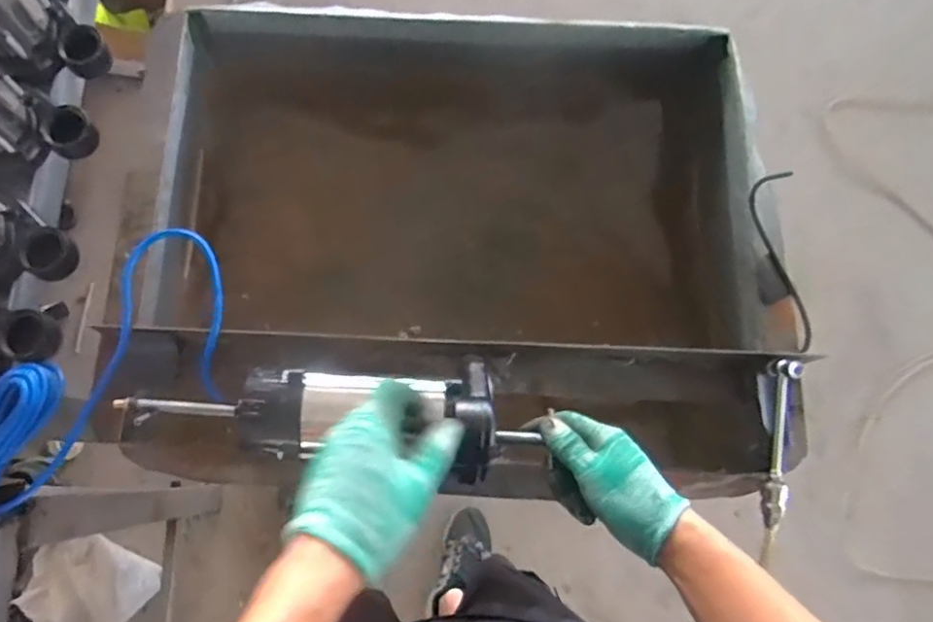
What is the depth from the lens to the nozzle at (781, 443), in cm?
57.9
